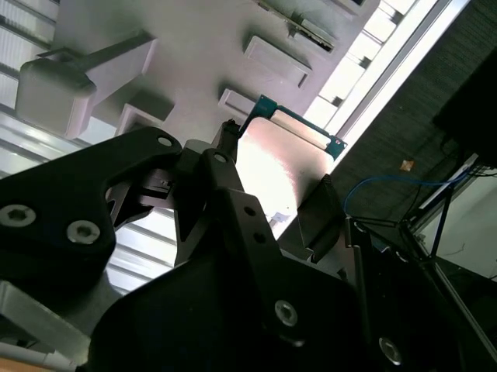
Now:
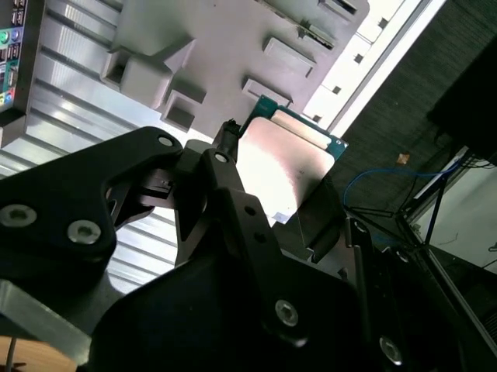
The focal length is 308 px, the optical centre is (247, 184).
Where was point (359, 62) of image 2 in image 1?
[365, 67]
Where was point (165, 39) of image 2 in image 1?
[119, 38]
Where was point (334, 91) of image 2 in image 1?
[334, 102]
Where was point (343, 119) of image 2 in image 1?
[346, 137]
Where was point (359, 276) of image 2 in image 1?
on the gripper
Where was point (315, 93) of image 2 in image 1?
[311, 105]
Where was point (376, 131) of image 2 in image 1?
[378, 136]
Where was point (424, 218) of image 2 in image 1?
[429, 227]
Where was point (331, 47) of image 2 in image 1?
[330, 49]
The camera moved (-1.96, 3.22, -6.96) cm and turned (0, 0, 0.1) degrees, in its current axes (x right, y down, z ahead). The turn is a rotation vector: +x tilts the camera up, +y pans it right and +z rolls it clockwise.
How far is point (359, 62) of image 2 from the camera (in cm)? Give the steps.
Match in image 1: (365, 67)
Lens distortion: small
Corrected for the turn = (365, 67) rotated by (0, 0, -0.1) degrees = (365, 67)
Parallax in x = 365 − 359 = 6 px, too small to triangulate
Depth by eye ≈ 33.7 cm
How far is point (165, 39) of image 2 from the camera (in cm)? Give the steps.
Match in image 1: (119, 38)
Lens distortion: small
Corrected for the turn = (119, 38) rotated by (0, 0, -0.1) degrees = (119, 38)
Parallax in x = 119 − 165 = -46 px
Pixels from centre = 119 − 247 = -128 px
Depth = (focal length × move right − pixels from centre × move ahead) ÷ parallax = (308 × (-1.96) − (-128) × (-6.96)) ÷ (-46) = (-603.68 − 890.88) ÷ (-46) = -1494.56 ÷ (-46) = 32.5 cm
